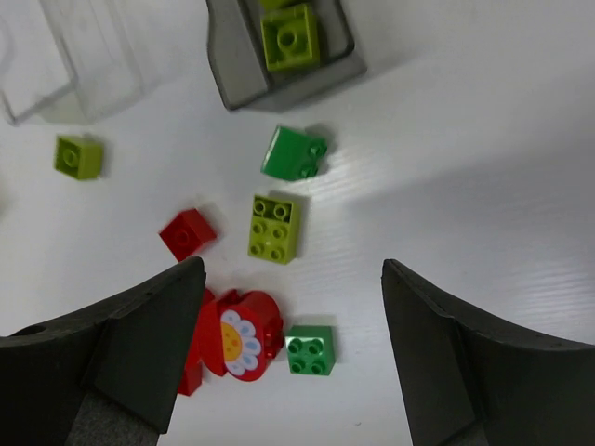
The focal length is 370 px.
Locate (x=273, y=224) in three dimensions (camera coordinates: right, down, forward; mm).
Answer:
(-23, 3, 262)

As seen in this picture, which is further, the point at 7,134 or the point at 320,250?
the point at 7,134

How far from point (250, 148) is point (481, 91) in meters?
0.161

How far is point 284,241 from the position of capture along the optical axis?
0.261m

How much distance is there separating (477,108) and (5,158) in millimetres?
439

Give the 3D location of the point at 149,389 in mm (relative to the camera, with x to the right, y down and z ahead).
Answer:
(-43, 47, 100)

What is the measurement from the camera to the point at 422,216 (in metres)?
0.245

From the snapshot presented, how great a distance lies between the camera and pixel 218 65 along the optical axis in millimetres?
207

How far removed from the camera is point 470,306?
92mm

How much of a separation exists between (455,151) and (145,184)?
250 mm

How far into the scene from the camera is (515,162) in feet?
0.726

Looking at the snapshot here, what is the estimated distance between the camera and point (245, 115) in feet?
0.900

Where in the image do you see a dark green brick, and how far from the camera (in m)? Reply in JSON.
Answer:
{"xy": [295, 153], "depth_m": 0.227}

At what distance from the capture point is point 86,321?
82 millimetres

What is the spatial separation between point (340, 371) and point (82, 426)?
0.238 metres

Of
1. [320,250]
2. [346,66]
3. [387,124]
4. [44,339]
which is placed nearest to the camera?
[44,339]

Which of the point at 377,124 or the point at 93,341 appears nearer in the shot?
the point at 93,341

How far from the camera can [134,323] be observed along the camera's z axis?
0.091m
